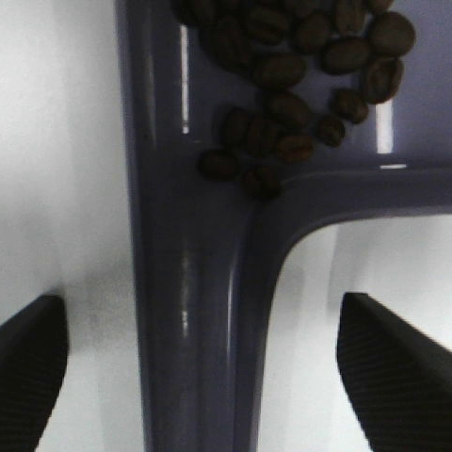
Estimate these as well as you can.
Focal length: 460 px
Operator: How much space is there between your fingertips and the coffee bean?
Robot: Around 0.069 m.
